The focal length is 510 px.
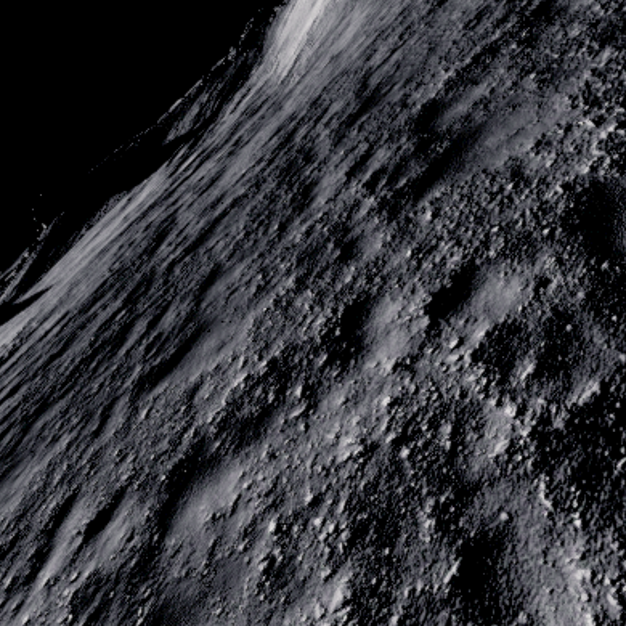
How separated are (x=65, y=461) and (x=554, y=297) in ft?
21.0

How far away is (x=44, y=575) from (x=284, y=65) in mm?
22264

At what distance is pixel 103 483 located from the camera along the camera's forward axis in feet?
18.7

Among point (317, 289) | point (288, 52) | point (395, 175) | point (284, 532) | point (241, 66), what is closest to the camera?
point (284, 532)

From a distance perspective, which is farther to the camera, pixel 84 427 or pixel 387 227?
pixel 84 427

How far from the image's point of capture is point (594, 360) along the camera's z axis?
2980 mm

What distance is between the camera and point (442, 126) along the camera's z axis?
22.8 ft

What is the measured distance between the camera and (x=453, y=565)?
258 centimetres

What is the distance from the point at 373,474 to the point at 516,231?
2373 millimetres

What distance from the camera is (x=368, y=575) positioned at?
2834mm

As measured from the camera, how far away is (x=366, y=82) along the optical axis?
35.2ft

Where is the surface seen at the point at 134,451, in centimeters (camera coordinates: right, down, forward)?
(-207, 161, 579)

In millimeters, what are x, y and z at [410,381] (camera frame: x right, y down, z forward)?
(719, 518, 3808)

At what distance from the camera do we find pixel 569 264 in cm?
369

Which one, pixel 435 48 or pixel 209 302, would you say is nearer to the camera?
pixel 209 302

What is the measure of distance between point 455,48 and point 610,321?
719cm

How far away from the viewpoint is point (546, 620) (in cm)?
216

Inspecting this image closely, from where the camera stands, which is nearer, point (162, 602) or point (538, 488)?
point (538, 488)

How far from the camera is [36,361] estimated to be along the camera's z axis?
1223 cm

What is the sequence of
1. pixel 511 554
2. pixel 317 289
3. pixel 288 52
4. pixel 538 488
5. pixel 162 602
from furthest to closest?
1. pixel 288 52
2. pixel 317 289
3. pixel 162 602
4. pixel 538 488
5. pixel 511 554

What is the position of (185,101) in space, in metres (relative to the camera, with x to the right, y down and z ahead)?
(-9.70, -15.80, 40.07)

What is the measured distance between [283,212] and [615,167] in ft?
17.1

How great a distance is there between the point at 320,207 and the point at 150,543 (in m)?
5.05
